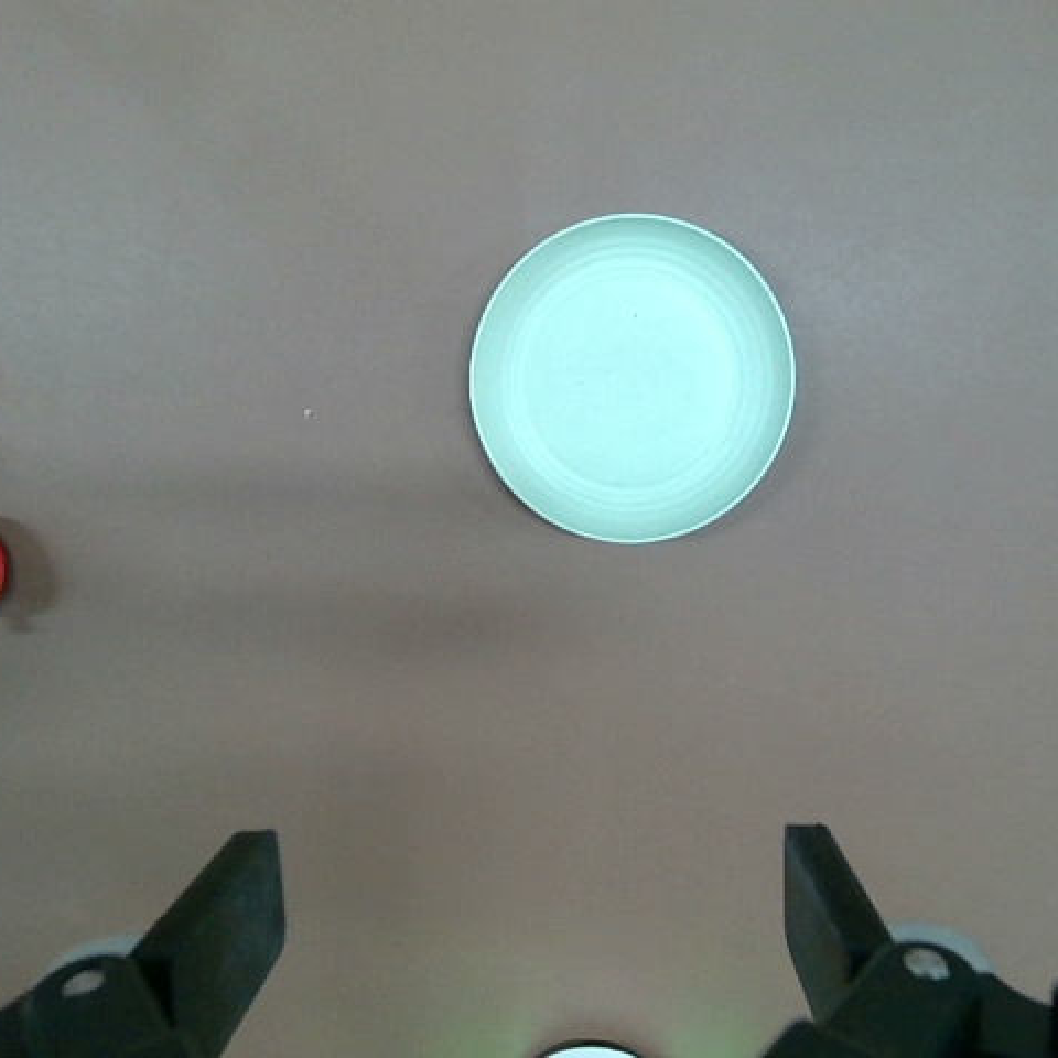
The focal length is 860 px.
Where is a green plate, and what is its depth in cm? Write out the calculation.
Location: (633, 382)
Endpoints: (632, 214), (632, 543)
Span in the image = 543 - 214 = 329 px
Actual span ≈ 22.7 cm
Depth = focal length · actual span / span in the image = 860 · 22.7 / 329 = 59.3 cm
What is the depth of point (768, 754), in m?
0.65
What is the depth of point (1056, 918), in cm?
66.5
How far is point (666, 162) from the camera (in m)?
0.58
